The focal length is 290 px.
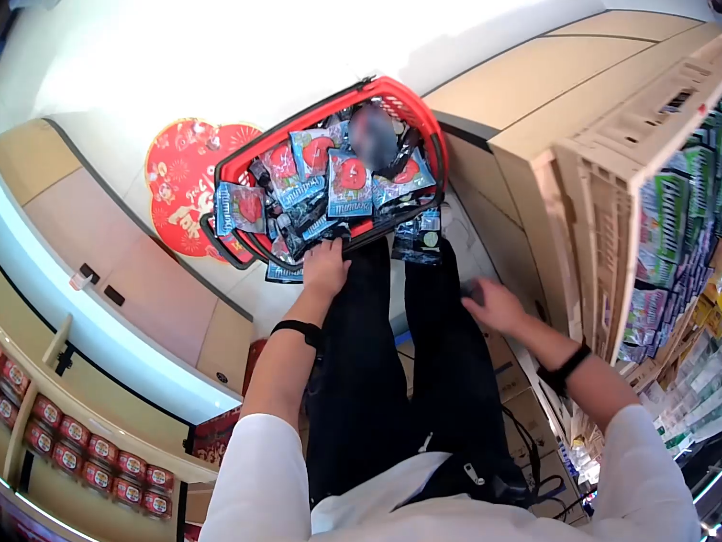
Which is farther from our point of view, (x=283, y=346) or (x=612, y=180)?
(x=283, y=346)

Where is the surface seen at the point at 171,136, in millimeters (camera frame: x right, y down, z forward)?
(-608, -426, 724)

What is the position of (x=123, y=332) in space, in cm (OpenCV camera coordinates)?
(-69.1, 17.7, 63.1)

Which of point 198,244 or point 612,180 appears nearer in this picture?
point 612,180

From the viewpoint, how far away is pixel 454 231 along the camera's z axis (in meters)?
1.038

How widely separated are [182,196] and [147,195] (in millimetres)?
146

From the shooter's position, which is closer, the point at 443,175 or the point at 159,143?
the point at 443,175

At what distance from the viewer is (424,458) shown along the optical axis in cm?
39.4

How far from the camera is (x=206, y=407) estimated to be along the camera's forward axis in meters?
0.825

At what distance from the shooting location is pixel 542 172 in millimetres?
272

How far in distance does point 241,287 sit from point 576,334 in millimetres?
1160

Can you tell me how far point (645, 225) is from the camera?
0.676 feet

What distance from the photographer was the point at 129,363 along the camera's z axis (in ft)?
2.160

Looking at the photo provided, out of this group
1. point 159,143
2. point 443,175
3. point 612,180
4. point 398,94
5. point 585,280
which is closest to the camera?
point 612,180

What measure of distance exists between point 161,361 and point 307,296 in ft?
1.961

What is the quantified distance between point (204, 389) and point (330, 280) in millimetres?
638

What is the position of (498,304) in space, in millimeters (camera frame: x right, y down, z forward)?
(229, 56, 450)

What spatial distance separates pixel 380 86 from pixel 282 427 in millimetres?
564

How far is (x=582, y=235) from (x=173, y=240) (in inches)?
46.92

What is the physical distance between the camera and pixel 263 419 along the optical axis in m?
0.265

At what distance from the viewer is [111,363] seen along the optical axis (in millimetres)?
628

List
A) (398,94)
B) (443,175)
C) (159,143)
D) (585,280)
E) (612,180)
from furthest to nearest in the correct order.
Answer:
1. (159,143)
2. (443,175)
3. (398,94)
4. (585,280)
5. (612,180)

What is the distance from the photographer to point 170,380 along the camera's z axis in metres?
0.732
